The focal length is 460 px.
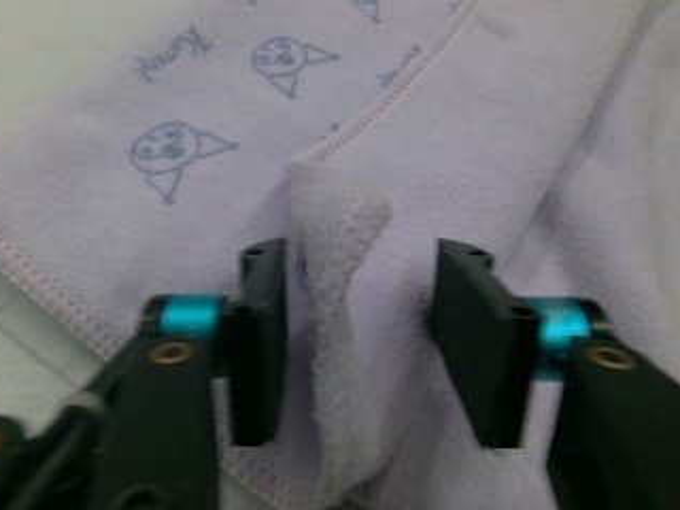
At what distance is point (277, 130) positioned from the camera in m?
0.140

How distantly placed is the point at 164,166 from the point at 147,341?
0.067 m

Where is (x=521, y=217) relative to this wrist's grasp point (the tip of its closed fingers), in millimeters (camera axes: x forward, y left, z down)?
(14, -45, -18)

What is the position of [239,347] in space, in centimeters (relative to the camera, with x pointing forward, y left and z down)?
(7.3, 1.6, 1.5)

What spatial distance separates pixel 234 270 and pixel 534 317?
6.4cm

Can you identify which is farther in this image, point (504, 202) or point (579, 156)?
point (579, 156)

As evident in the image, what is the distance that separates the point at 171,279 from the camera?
10.2 centimetres

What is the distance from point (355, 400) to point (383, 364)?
0.011 metres

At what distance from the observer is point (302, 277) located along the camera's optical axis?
0.345 feet

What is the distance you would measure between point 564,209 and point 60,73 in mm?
166

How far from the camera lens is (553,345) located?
0.074 m

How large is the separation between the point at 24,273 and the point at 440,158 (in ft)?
0.367

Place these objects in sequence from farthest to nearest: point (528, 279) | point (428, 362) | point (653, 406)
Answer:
point (528, 279)
point (428, 362)
point (653, 406)

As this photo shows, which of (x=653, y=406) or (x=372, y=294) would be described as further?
(x=372, y=294)

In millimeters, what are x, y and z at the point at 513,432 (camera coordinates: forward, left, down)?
(75, -28, 29)

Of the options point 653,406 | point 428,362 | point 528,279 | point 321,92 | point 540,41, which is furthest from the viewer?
point 540,41

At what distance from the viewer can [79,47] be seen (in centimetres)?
15.5

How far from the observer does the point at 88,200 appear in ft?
0.358

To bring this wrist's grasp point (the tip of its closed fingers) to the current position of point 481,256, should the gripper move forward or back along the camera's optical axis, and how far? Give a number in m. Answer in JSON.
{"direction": "back", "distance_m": 0.019}

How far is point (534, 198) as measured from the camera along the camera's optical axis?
13.3cm

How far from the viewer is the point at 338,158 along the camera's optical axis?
13.4cm

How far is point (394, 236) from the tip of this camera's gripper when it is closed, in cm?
1.7

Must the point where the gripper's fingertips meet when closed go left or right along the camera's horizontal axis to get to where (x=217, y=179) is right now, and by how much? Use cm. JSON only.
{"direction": "left", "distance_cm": 3.7}

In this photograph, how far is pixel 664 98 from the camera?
18.1cm

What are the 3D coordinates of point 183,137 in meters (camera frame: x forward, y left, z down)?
(0.129, 0.045, -0.034)

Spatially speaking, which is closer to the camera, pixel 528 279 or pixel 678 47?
pixel 528 279

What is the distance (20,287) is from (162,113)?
0.061 meters
